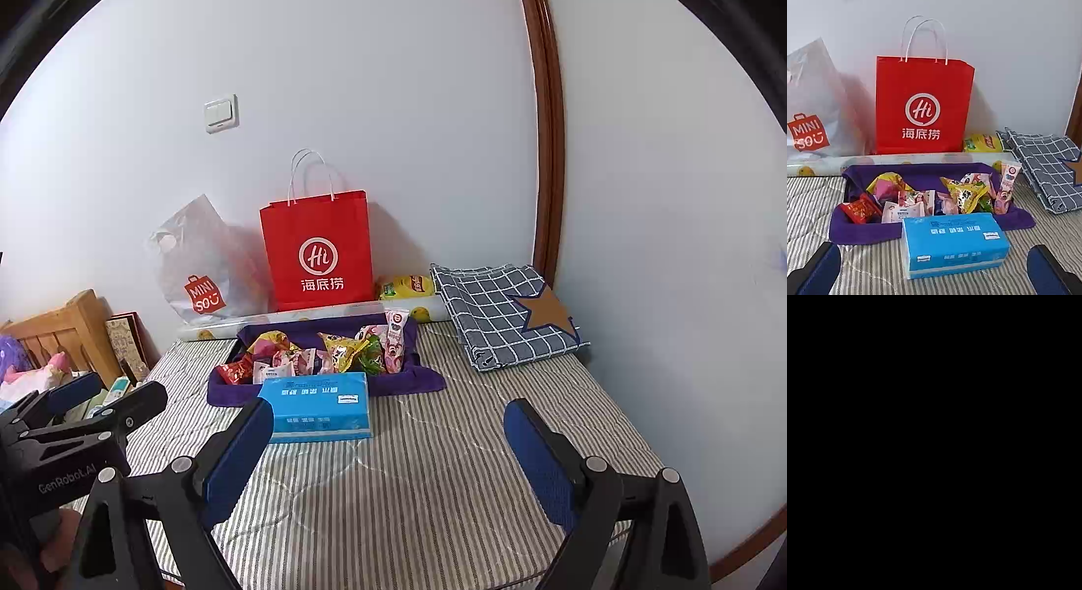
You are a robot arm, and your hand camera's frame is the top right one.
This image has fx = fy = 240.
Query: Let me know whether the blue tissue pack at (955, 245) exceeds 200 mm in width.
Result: nope
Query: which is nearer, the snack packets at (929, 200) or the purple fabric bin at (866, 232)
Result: purple fabric bin
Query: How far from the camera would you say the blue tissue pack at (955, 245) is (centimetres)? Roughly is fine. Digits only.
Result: 34
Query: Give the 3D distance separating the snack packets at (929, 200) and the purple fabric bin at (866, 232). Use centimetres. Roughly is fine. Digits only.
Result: 14
